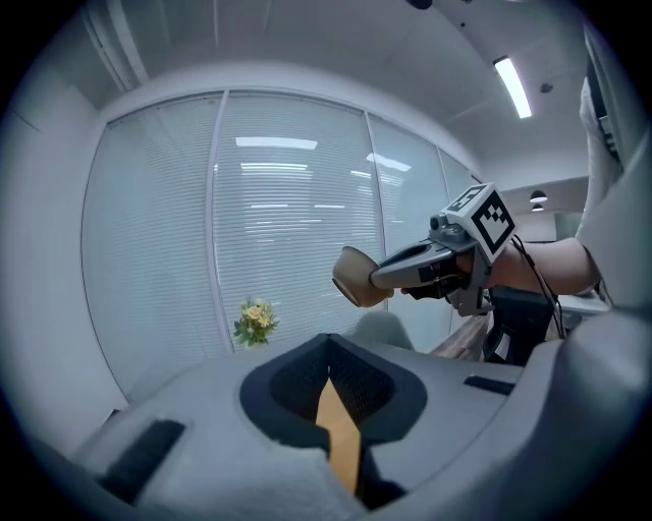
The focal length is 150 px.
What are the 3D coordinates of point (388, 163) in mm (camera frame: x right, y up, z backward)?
(508, 773, -1046)

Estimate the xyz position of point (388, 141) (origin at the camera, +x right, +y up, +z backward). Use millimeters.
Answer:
(539, 1001, -1048)

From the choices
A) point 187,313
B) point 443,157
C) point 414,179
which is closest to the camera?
point 187,313

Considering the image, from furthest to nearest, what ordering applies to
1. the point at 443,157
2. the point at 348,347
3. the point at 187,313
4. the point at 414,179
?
1. the point at 443,157
2. the point at 414,179
3. the point at 187,313
4. the point at 348,347

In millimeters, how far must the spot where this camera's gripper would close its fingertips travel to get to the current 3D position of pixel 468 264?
157

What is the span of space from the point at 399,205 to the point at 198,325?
154.5 centimetres

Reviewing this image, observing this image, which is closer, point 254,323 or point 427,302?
point 254,323

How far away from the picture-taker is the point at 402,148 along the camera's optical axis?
3.630 ft

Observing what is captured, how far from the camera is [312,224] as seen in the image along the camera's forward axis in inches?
34.07

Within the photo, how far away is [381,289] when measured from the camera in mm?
202

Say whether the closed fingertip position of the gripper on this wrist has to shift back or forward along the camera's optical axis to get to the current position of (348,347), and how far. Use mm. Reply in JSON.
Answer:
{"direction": "back", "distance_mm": 21}

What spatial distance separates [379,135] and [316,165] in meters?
0.68

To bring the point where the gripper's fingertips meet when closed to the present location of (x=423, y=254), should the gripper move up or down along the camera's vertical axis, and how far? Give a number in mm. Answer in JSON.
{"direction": "up", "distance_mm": 61}

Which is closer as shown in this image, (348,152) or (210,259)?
(210,259)

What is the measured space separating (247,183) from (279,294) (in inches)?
25.03

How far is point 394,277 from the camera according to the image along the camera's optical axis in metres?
0.17

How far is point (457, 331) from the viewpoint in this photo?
4.801 feet

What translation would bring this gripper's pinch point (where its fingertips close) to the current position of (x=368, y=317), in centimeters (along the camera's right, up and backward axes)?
(27.8, -32.0, -83.8)

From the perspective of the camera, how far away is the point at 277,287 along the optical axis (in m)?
0.81

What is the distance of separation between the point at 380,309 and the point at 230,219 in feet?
3.62

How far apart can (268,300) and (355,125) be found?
4.496 ft

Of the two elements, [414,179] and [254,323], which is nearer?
[254,323]

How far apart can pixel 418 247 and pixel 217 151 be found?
3.468 feet

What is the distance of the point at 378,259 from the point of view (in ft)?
3.38

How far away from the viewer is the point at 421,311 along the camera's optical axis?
1.21 meters

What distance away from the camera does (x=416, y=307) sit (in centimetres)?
118.4

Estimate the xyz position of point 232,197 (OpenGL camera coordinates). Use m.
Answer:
(-0.485, 0.334, -0.713)
